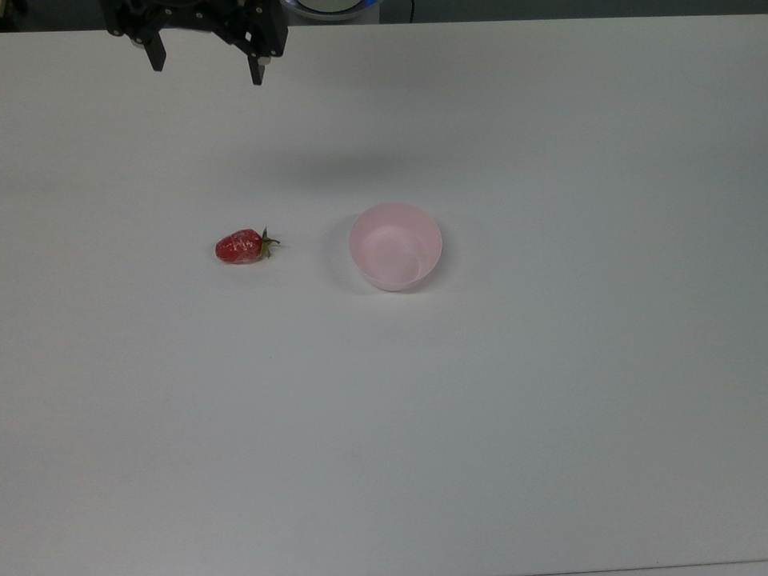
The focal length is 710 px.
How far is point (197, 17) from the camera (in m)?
0.570
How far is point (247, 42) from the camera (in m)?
0.601
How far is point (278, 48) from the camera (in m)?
0.602
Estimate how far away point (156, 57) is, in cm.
64.2
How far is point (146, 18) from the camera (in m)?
0.595
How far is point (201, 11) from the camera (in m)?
0.566
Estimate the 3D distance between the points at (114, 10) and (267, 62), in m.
0.131
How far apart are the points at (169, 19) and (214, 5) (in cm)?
4.1
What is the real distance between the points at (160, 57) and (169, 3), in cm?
12.3
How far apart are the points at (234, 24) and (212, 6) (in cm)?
3.6
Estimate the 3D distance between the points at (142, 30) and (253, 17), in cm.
10.5
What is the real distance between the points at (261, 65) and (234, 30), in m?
0.042
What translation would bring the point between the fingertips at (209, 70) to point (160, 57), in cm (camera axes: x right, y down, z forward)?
-4.2, -0.9, -0.8
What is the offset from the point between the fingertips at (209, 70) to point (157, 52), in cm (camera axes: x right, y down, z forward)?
-4.3, -1.1, -1.5
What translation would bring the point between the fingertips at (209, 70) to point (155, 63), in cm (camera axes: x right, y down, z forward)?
-4.5, -0.1, -1.4
